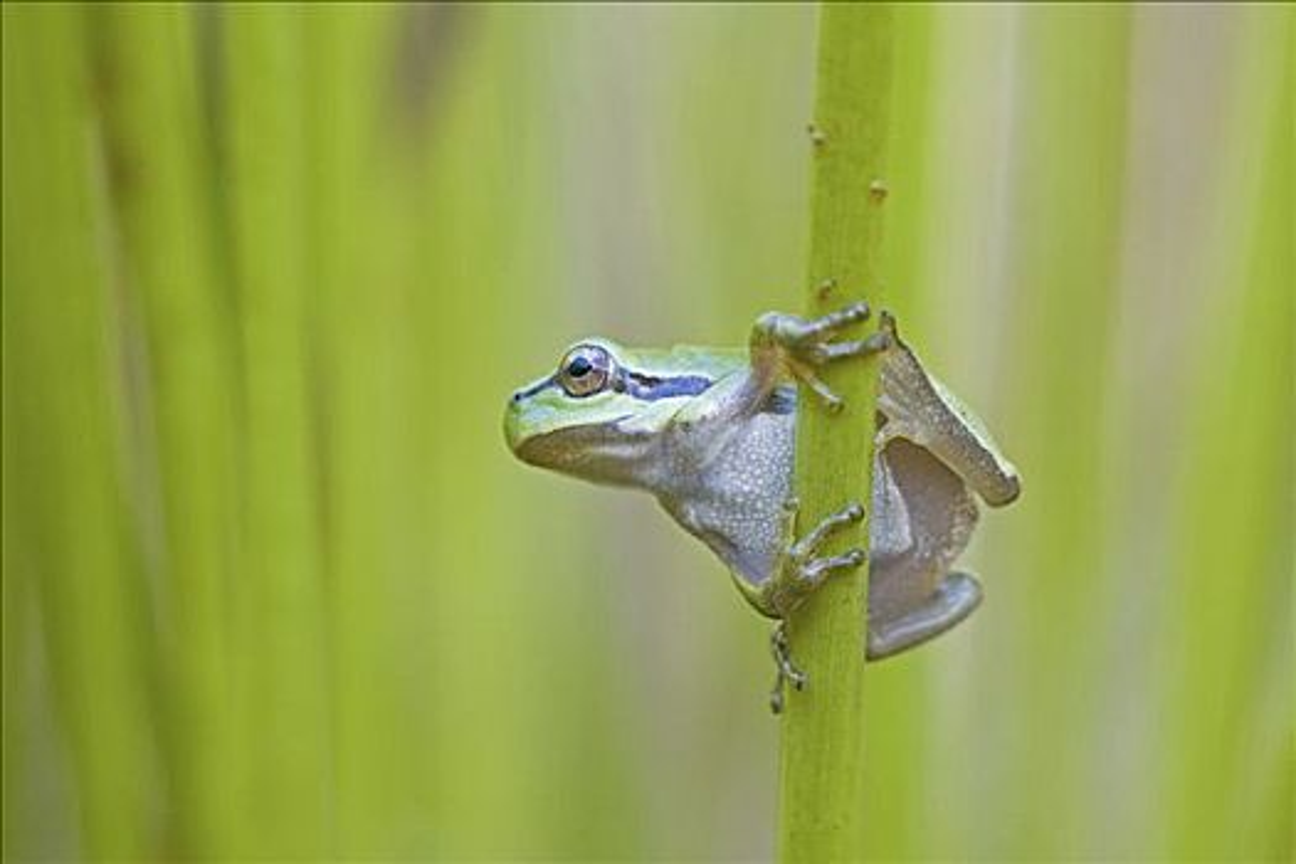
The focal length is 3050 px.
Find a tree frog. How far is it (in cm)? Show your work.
Position in the image: (751, 452)
Endpoints: (534, 383), (968, 531)
Size in pixels = √((968 - 534)² + (531 - 383)²) = 459 px
Physical size ≈ 3.9 cm
Depth = focal length · physical size / size in pixels = 3050 · 3.9 / 459 = 25.9 cm
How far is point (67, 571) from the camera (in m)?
0.269
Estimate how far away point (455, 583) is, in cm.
28.3
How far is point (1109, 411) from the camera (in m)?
0.277
